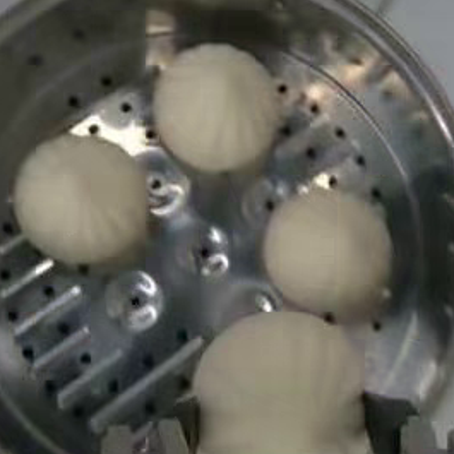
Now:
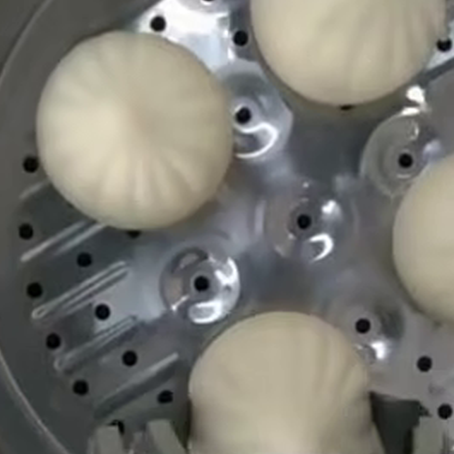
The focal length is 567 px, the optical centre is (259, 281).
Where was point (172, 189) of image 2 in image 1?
[111, 233]
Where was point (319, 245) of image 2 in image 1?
[219, 266]
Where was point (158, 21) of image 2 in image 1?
[94, 127]
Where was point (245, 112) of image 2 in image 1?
[156, 182]
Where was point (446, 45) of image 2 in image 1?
[287, 129]
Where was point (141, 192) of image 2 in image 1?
[89, 234]
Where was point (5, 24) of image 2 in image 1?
out of view
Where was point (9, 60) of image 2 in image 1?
out of view
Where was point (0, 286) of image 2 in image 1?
out of view
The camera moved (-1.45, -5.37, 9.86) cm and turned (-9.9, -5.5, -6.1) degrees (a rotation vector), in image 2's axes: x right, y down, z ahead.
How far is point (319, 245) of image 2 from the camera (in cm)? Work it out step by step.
Match in image 1: (219, 266)
Lens distortion: small
Corrected for the turn = (219, 266) rotated by (9.9, 5.5, 6.1) degrees = (280, 165)
Disparity in y = 165 − 245 = -80 px
Pixels from centre = 165 − 281 = -116 px
Depth = (focal length × move down − pixels from centre × move ahead) / disparity = (567 × (-5.37) − (-116) × 9.86) / (-80) = (-3044.79 − (-1143.76)) / (-80) = -1901.03 / (-80) = 23.8 cm
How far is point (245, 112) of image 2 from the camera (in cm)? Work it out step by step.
Match in image 1: (156, 182)
Lens distortion: small
Corrected for the turn = (156, 182) rotated by (9.9, 5.5, 6.1) degrees = (225, 71)
Disparity in y = 71 − 112 = -41 px
Pixels from centre = 71 − 281 = -210 px
Depth = (focal length × move down − pixels from centre × move ahead) / disparity = (567 × (-5.37) − (-210) × 9.86) / (-41) = (-3044.79 − (-2070.6)) / (-41) = -974.19 / (-41) = 23.8 cm
